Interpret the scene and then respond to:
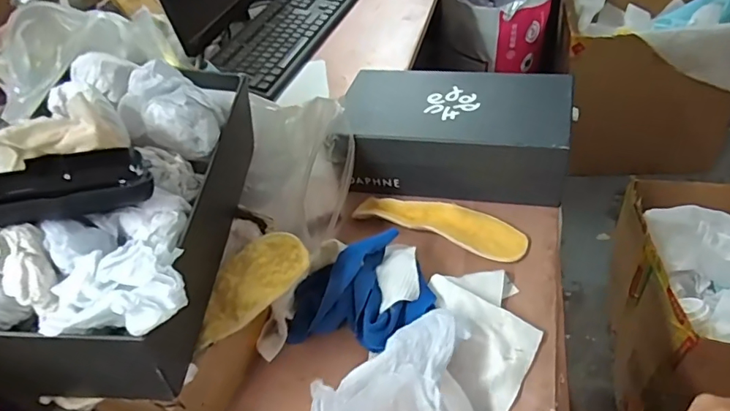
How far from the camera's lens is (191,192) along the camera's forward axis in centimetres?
42.9

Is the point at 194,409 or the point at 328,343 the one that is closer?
the point at 194,409

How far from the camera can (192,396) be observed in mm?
453

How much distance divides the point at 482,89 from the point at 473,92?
0.040 ft

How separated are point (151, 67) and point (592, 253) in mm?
1271

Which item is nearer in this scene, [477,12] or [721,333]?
[721,333]

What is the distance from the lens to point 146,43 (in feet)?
1.978

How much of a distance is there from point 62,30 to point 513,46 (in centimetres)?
109.6

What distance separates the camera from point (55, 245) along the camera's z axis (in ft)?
1.149

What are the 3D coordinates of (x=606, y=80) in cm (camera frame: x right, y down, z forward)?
(73.5, -38.1, 146.2)

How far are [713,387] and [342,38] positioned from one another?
90.3 centimetres

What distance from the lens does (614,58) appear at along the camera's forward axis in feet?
4.492

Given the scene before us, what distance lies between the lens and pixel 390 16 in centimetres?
105.7

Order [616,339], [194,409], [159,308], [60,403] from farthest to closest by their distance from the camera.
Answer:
[616,339] > [194,409] > [60,403] > [159,308]

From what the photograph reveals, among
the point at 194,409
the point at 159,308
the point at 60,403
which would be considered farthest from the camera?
the point at 194,409

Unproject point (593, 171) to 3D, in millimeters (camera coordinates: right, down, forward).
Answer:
(932, -139, 1943)

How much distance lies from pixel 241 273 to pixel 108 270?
14.1cm

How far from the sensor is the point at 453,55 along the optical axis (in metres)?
1.456

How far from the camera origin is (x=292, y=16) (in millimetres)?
1061

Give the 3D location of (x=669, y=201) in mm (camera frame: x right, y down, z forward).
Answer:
(641, -10, 981)

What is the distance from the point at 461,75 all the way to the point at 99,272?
1.655 feet

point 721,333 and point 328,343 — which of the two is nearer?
point 328,343

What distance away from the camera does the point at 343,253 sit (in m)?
0.532
